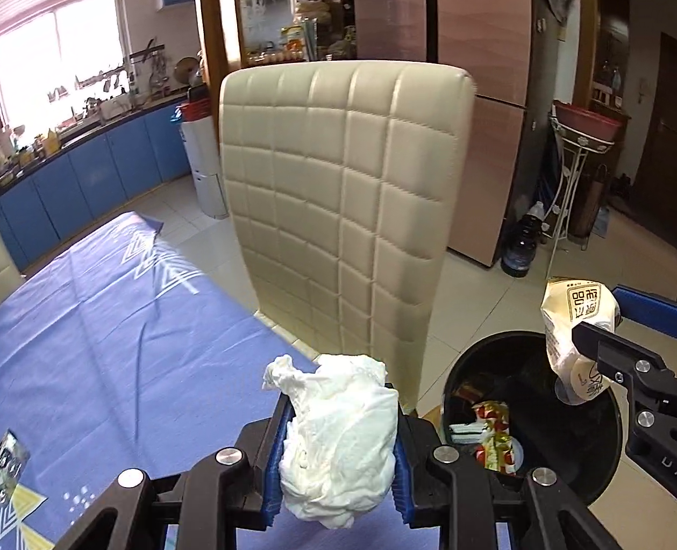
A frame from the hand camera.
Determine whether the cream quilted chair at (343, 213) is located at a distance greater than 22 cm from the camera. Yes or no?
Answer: Yes.
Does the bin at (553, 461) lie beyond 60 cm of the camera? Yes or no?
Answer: No.
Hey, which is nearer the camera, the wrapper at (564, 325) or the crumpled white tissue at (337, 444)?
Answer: The crumpled white tissue.
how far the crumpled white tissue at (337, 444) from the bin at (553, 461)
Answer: Approx. 47.4 cm.
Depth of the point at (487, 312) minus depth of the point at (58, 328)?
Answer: Approx. 99.4 cm.
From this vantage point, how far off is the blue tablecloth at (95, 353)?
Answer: Approx. 25.9 cm.
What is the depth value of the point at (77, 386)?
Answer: Approx. 22.8 cm.
